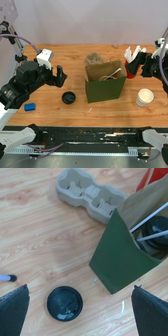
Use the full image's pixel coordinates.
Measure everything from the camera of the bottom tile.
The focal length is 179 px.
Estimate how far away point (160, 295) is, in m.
0.525
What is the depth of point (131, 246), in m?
0.277
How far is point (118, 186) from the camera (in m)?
0.630
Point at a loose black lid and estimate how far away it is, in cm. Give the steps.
Position in the image: (65, 303)
Opposite edges: (47, 304), (82, 304)
Apparent size = 82 − 47 = 35 px
True size ≈ 9.2 cm
Depth = focal length × true size / apparent size = 179 × 9.2 / 35 = 47.1 cm
